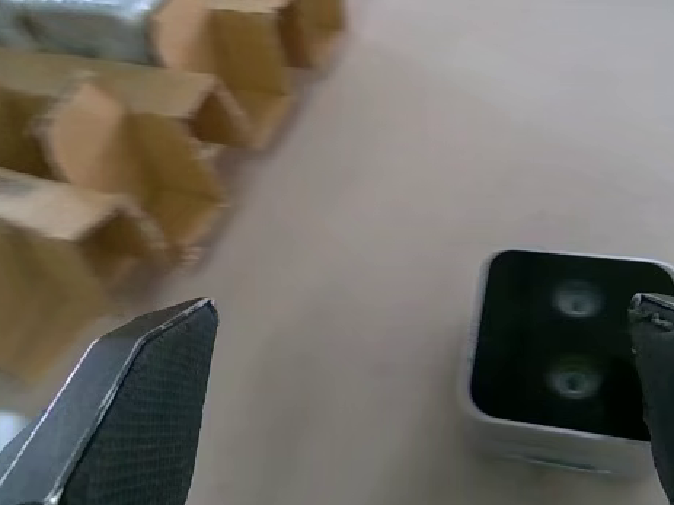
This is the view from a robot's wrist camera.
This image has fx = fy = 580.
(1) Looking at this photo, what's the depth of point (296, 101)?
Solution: Approximately 20.8 cm.
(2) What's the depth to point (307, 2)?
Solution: Somewhere near 21.0 cm.
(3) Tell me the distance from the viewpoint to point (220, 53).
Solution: Looks like 18.7 cm.
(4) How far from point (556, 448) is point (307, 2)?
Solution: Straight line: 17.2 cm.
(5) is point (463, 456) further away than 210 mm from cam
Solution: No.
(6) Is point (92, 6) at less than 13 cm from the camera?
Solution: No.
